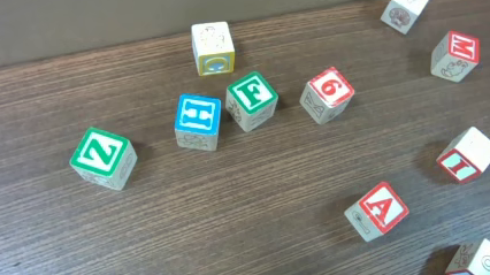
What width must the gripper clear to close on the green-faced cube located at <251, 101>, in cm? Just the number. 3.9
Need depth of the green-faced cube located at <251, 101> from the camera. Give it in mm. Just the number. 285
